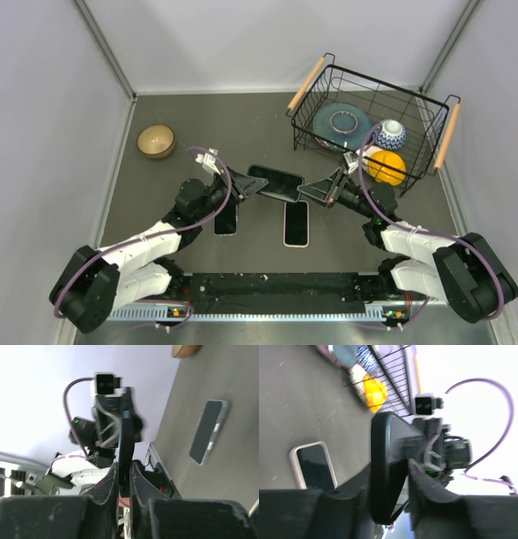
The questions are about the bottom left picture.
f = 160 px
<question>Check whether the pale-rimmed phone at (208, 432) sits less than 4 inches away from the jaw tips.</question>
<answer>no</answer>
